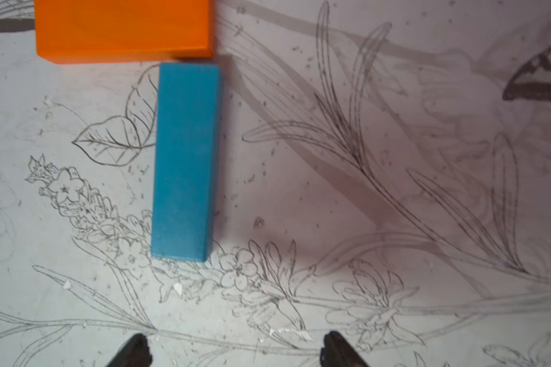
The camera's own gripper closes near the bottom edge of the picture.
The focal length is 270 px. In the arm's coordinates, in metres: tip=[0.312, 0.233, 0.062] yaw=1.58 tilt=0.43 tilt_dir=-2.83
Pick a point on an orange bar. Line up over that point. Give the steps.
Orange bar: at (144, 22)
Going straight down, the gripper lands at: (251, 289)
Gap right in the picture: about -0.051 m
Gap up in the picture: about 0.125 m
Picture right, in the arm's axes = (cos(yaw), sin(yaw)) = (cos(1.58), sin(1.58)) = (-0.009, 1.000)
Picture up, in the arm's axes = (-sin(yaw), cos(yaw)) = (-1.000, -0.009)
Move = gap right * picture right + gap up * picture up = -0.051 * (-0.009, 1.000) + 0.125 * (-1.000, -0.009) = (-0.125, -0.052) m
Goal = tip + move = (0.312, 0.233) + (-0.125, -0.052) = (0.187, 0.181) m
Distance to move = sqrt((-0.125)^2 + (-0.052)^2) = 0.135 m
Lined up to begin with (within 0.02 m)? 0.135 >= 0.02, so no
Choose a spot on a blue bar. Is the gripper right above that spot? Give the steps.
Blue bar: at (190, 102)
Going straight down, the gripper lands at: (251, 289)
Gap right in the picture: about -0.029 m
Gap up in the picture: about 0.090 m
Picture right, in the arm's axes = (cos(yaw), sin(yaw)) = (cos(1.58), sin(1.58)) = (-0.009, 1.000)
Picture up, in the arm's axes = (-sin(yaw), cos(yaw)) = (-1.000, -0.009)
Move = gap right * picture right + gap up * picture up = -0.029 * (-0.009, 1.000) + 0.090 * (-1.000, -0.009) = (-0.090, -0.030) m
Goal = tip + move = (0.312, 0.233) + (-0.090, -0.030) = (0.222, 0.203) m
Distance to move = sqrt((-0.090)^2 + (-0.030)^2) = 0.095 m
Lined up (within 0.02 m)? 0.095 >= 0.02, so no
